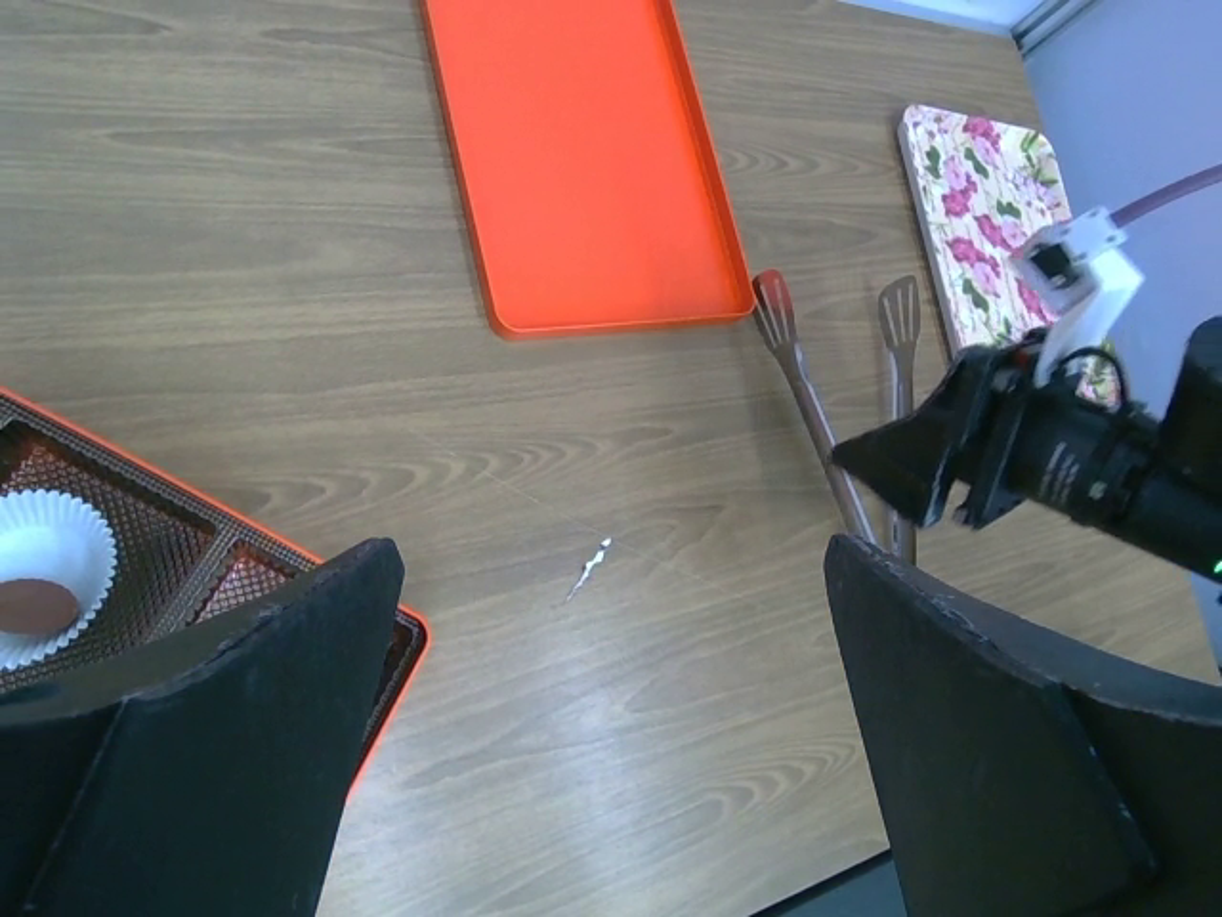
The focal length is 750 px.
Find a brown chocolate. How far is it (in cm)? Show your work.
Pixel: (29, 608)
Edge pixels: (40, 579), (40, 639)
Apparent size = 639 - 579 = 60 px
Real size ~ 2.6 cm
Distance = focal length * real size / apparent size = 750 * 2.6 / 60 = 32.5 cm
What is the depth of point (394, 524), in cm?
42.0
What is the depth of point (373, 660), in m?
0.133
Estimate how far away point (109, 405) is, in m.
0.373
